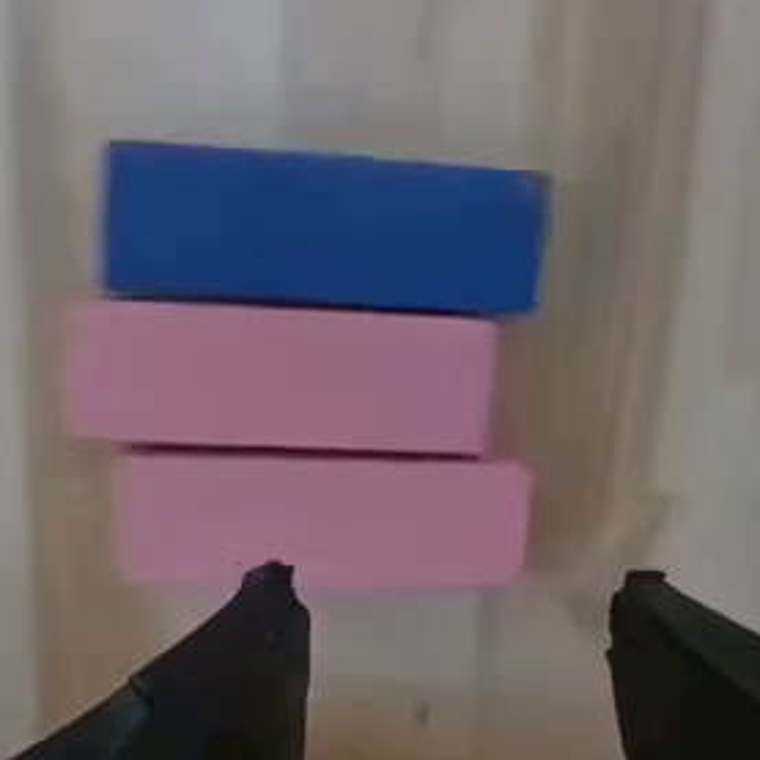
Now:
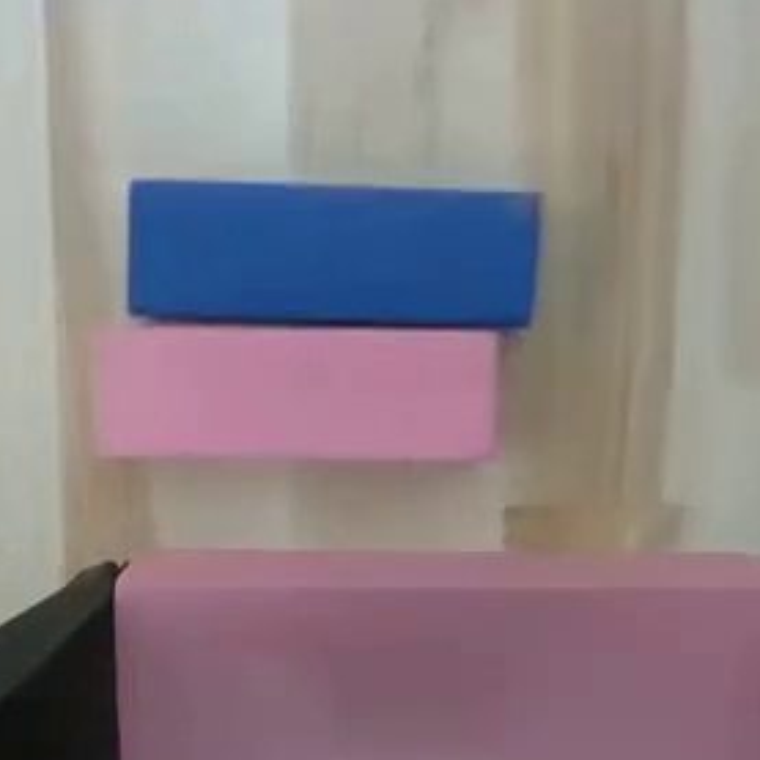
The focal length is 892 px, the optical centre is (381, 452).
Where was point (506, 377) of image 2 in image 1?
[502, 365]
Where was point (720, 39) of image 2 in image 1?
[742, 11]
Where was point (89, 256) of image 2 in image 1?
[56, 219]
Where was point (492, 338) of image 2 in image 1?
[491, 327]
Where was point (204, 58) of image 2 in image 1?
[186, 3]
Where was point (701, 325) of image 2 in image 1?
[700, 314]
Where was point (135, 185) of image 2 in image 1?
[113, 150]
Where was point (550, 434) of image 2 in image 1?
[540, 423]
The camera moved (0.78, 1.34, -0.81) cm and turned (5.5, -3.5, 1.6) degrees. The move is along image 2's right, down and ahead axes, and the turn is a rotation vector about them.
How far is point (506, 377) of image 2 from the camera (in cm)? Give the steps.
In image 1: (502, 365)
Lens distortion: small
With the camera's turn undone = (502, 365) rotated by (-5.5, 3.5, -1.6) degrees = (556, 446)
Disparity in y = 446 - 377 = 69 px
Pixels from centre = 446 - 452 = -6 px
Depth = (focal length × move down - pixels from centre × move ahead) / disparity = (892 × 1.34 - (-6) × (-0.81)) / 69 = (1195.28 - 4.86) / 69 = 1190.42 / 69 = 17.3 cm
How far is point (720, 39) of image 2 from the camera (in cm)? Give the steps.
In image 1: (742, 11)
Lens distortion: small
With the camera's turn undone = (742, 11) rotated by (-5.5, 3.5, -1.6) degrees = (779, 93)
Disparity in x = 779 - 720 = 59 px
Pixels from centre = 779 - 381 = 398 px
Depth = (focal length × move right - pixels from centre × move ahead) / disparity = (892 × 0.78 - 398 × (-0.81)) / 59 = (695.76 - (-322.38)) / 59 = 1018.14 / 59 = 17.3 cm
